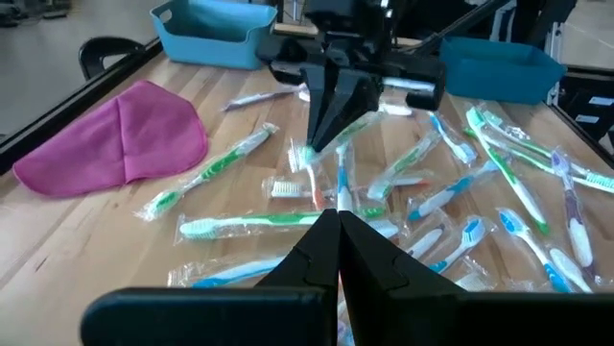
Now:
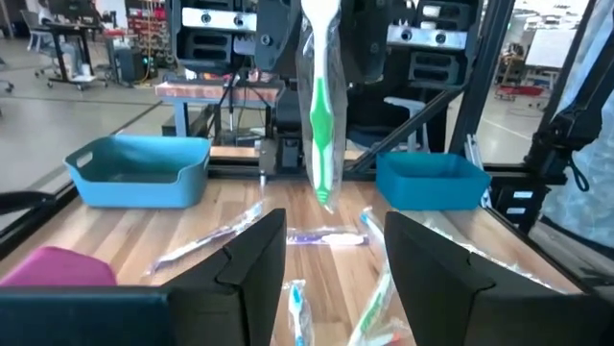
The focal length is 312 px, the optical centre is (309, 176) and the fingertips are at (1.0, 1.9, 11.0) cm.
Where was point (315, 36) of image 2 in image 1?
out of view
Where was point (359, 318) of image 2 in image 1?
[395, 161]
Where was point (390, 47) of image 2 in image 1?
out of view
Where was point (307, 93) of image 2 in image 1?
out of view
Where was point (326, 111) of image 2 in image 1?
out of view
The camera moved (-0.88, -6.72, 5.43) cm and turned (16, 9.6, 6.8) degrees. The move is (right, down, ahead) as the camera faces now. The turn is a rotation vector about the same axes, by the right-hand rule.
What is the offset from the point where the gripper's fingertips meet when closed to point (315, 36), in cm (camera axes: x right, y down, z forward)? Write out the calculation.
Match in image 1: out of view, so can't triangulate
Estimated depth ≈ 12.2 cm
Right of the camera = (x − centre x) × depth / focal length = (315 − 309) × 12.2 / 312 = 0.2 cm
Down from the camera = (y − centre y) × depth / focal length = (36 − 176) × 12.2 / 312 = -5.5 cm
From the fingertips = (right, down, depth) − fingertips = (0.2, -5.5, 12.2) − (1.0, 1.9, 11.0) = (-0.8, -7.4, 1.2) cm
Between the fingers? no
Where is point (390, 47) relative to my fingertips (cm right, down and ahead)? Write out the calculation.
Match in image 1: out of view, so can't triangulate
Estimated depth ≈ 19.3 cm
Right of the camera = (x − centre x) × depth / focal length = (390 − 309) × 19.3 / 312 = 5.0 cm
Down from the camera = (y − centre y) × depth / focal length = (47 − 176) × 19.3 / 312 = -8.0 cm
From the fingertips = (right, down, depth) − fingertips = (5.0, -8.0, 19.3) − (1.0, 1.9, 11.0) = (4.0, -9.9, 8.3) cm
Between the fingers? no
